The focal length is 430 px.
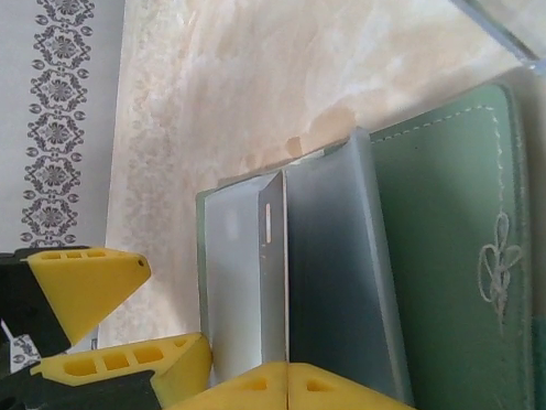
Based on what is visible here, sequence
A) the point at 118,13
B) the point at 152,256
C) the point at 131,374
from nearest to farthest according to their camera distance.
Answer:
the point at 131,374, the point at 152,256, the point at 118,13

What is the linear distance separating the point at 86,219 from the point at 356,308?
0.616 meters

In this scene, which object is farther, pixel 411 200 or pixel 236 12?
pixel 236 12

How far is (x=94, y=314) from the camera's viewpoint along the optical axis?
0.252m

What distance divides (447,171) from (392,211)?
1.7cm

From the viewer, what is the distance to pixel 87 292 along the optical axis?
247mm

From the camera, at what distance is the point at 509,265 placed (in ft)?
0.238

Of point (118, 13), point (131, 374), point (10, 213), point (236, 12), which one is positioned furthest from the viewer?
point (118, 13)

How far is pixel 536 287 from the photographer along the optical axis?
7.2 centimetres

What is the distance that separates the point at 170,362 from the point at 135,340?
0.241 m

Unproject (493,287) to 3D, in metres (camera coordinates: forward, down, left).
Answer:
(0.074, 0.015, -0.039)

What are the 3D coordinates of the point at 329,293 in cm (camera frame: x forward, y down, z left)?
(10.7, 2.2, -1.4)

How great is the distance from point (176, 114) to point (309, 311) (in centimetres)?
22.2

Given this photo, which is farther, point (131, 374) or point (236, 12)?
point (236, 12)

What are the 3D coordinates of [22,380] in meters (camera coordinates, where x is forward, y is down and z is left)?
(0.139, 0.057, 0.081)

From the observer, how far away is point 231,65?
0.213 metres

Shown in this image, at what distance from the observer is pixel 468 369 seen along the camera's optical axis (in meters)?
0.078

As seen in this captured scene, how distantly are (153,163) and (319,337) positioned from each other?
0.911 ft

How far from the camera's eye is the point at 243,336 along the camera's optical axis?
150 mm

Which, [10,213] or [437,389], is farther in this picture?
[10,213]

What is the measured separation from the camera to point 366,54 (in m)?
0.121

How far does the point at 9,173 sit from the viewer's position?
59.5cm
